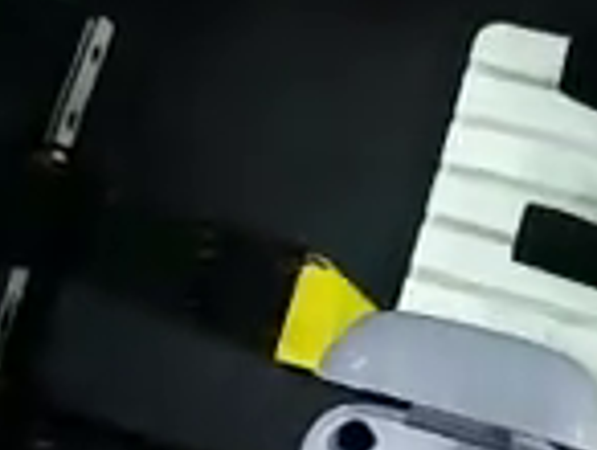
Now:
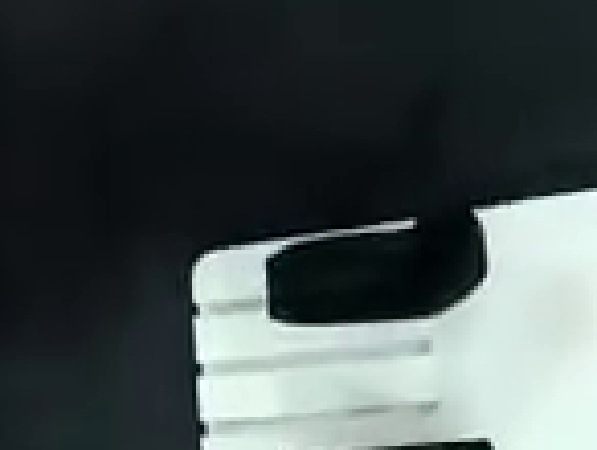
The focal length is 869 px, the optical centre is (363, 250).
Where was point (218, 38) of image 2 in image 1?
out of view
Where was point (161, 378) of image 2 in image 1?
[403, 116]
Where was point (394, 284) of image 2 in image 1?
out of view
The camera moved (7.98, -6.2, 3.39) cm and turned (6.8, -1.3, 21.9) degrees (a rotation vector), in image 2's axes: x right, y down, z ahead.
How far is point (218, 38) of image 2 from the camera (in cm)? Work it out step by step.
Same point in image 1: out of view, so can't triangulate
Depth ~ 31.4 cm
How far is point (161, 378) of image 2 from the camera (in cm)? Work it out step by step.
Same point in image 1: (403, 116)
Lens distortion: small
With the camera's turn undone = (403, 116) rotated by (-6.8, 1.3, -21.9) degrees = (389, 209)
Parallax in x = 389 - 161 = 228 px
Pixels from centre = 389 - 363 = 26 px
Depth = (focal length * move right - pixels from centre * move ahead) / parallax = (869 * 7.98 - 26 * 3.39) / 228 = (6934.62 - 88.14) / 228 = 6846.48 / 228 = 30.0 cm
